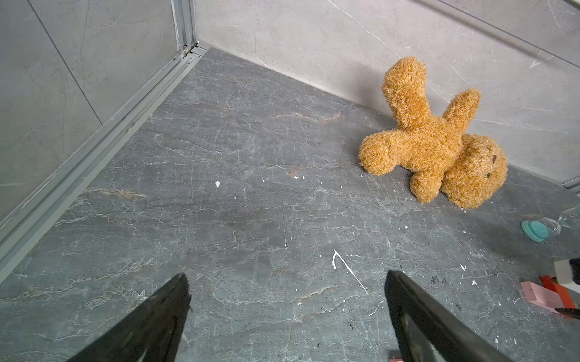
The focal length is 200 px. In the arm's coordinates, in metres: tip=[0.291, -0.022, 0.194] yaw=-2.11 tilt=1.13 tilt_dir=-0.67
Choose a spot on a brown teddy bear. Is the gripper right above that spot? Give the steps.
Brown teddy bear: at (433, 147)
Spot straight below the gripper: (249, 315)
Offset right in the image ≈ 0.311 m
Offset up in the image ≈ 0.249 m
Image right, in the arm's axes = (cos(yaw), sin(yaw)) = (cos(-2.11), sin(-2.11)) = (-0.513, -0.858)
Image up, in the arm's axes = (-sin(yaw), cos(yaw)) = (0.858, -0.513)
Move = offset right × image right + offset up × image up = 0.311 × (-0.513, -0.858) + 0.249 × (0.858, -0.513) = (0.054, -0.395) m
Goal = tip + move = (0.291, -0.022) + (0.054, -0.395) = (0.345, -0.417) m
Distance to move = √(0.054² + (-0.395)²) = 0.399 m
Lined up (within 0.02 m)? 0.399 ≥ 0.02, so no
